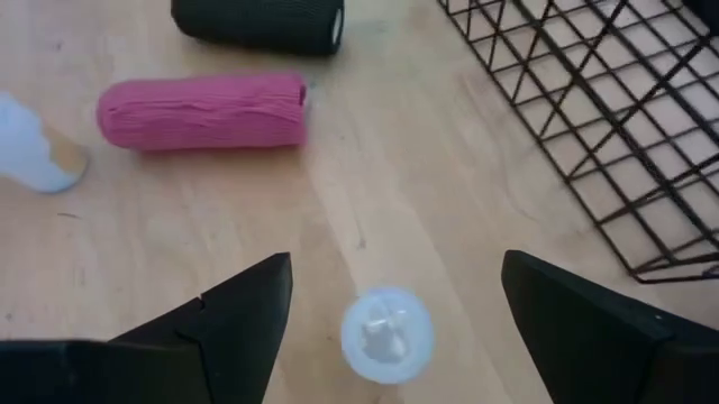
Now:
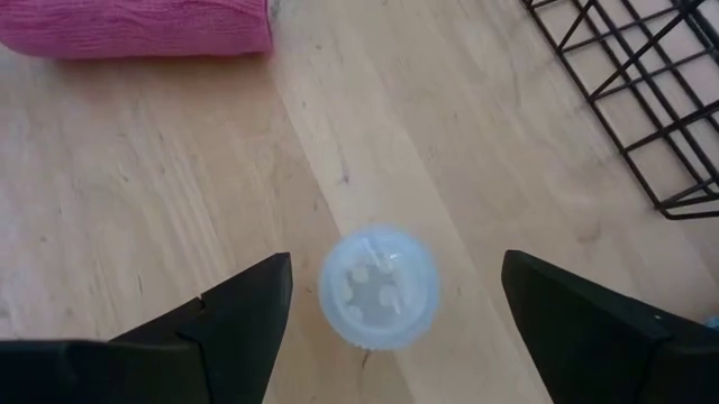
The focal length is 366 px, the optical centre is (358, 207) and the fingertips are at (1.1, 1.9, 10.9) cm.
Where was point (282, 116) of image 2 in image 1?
[310, 192]
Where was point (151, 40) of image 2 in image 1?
[212, 137]
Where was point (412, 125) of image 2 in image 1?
[417, 200]
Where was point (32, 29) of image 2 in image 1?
[132, 132]
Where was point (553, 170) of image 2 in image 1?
[537, 238]
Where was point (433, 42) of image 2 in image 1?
[434, 132]
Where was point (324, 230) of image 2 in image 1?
[343, 288]
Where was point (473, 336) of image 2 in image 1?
[468, 383]
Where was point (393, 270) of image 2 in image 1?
[401, 323]
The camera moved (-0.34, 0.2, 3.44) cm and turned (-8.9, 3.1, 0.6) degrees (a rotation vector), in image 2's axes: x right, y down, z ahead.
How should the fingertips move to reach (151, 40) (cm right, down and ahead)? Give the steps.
Same point in image 1: (212, 137)
Lens distortion: small
Without the rotation = (212, 137) rotated by (8.9, -3.1, -0.6) degrees = (180, 75)
Disparity in y = 75 - 40 = 35 px
Pixels from centre = 75 - 207 = -132 px
Depth = (focal length * move down - pixels from centre * move ahead) / disparity = (366 * 0.2 - (-132) * 3.44) / 35 = (73.2 - (-454.08)) / 35 = 527.28 / 35 = 15.1 cm
Right of the camera ~ -8.7 cm
Down from the camera ~ -7.0 cm
Offset = (right, down, depth) - fingertips = (-8.7, -7.0, 15.1) - (1.1, 1.9, 10.9) = (-9.8, -8.9, 4.2) cm
Is that point where the fingertips would close? no
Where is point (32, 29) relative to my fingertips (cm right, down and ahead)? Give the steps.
Same point in image 1: (132, 132)
Lens distortion: small
Without the rotation = (132, 132) rotated by (8.9, -3.1, -0.6) degrees = (91, 69)
Disparity in x = 91 - 32 = 59 px
Pixels from centre = 91 - 358 = -267 px
Depth = (focal length * move right - pixels from centre * move ahead) / disparity = (366 * (-0.34) - (-267) * 3.44) / 59 = (-124.44 - (-918.48)) / 59 = 794.04 / 59 = 13.5 cm
Right of the camera ~ -12.2 cm
Down from the camera ~ -6.7 cm
Offset = (right, down, depth) - fingertips = (-12.2, -6.7, 13.5) - (1.1, 1.9, 10.9) = (-13.3, -8.6, 2.6) cm
Is that point where the fingertips would close? no
